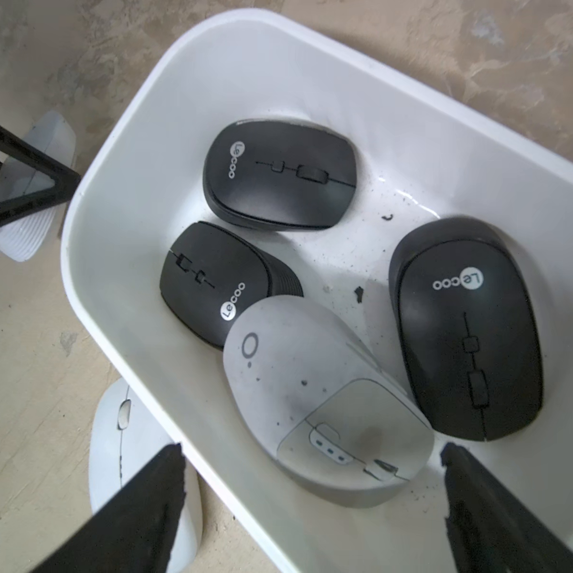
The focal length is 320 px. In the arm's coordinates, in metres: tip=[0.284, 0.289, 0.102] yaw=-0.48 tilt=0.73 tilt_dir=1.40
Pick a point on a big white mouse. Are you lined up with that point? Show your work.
Big white mouse: pixel (333, 419)
Going straight down, the gripper lands at: (338, 439)
Offset right in the image ≈ -0.001 m
Offset up in the image ≈ 0.007 m
Image right, in the arm's axes = (cos(yaw), sin(yaw)) = (cos(-0.48), sin(-0.48)) = (0.887, -0.462)
Image up, in the arm's axes = (-sin(yaw), cos(yaw)) = (0.462, 0.887)
Move = offset right * image right + offset up * image up = -0.001 * (0.887, -0.462) + 0.007 * (0.462, 0.887) = (0.002, 0.007) m
New position = tip + move = (0.284, 0.289) + (0.002, 0.007) = (0.286, 0.296) m
Distance to move = sqrt(0.002^2 + 0.007^2) = 0.007 m
Lined up (within 0.02 m)? 0.007 < 0.02, so yes
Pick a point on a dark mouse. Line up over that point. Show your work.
Dark mouse: pixel (218, 275)
Going straight down, the gripper lands at: (338, 439)
Offset right in the image ≈ -0.070 m
Offset up in the image ≈ 0.071 m
Image right, in the arm's axes = (cos(yaw), sin(yaw)) = (cos(-0.48), sin(-0.48)) = (0.887, -0.462)
Image up, in the arm's axes = (-sin(yaw), cos(yaw)) = (0.462, 0.887)
Move = offset right * image right + offset up * image up = -0.070 * (0.887, -0.462) + 0.071 * (0.462, 0.887) = (-0.029, 0.095) m
New position = tip + move = (0.284, 0.289) + (-0.029, 0.095) = (0.255, 0.384) m
Distance to move = sqrt((-0.029)^2 + 0.095^2) = 0.099 m
Lined up to begin with (within 0.02 m)? 0.099 >= 0.02, so no
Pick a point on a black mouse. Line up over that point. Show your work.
Black mouse: pixel (457, 285)
Going straight down, the gripper lands at: (338, 439)
Offset right in the image ≈ 0.052 m
Offset up in the image ≈ 0.061 m
Image right, in the arm's axes = (cos(yaw), sin(yaw)) = (cos(-0.48), sin(-0.48)) = (0.887, -0.462)
Image up, in the arm's axes = (-sin(yaw), cos(yaw)) = (0.462, 0.887)
Move = offset right * image right + offset up * image up = 0.052 * (0.887, -0.462) + 0.061 * (0.462, 0.887) = (0.074, 0.030) m
New position = tip + move = (0.284, 0.289) + (0.074, 0.030) = (0.358, 0.319) m
Distance to move = sqrt(0.074^2 + 0.030^2) = 0.080 m
Lined up to begin with (within 0.02 m)? 0.080 >= 0.02, so no
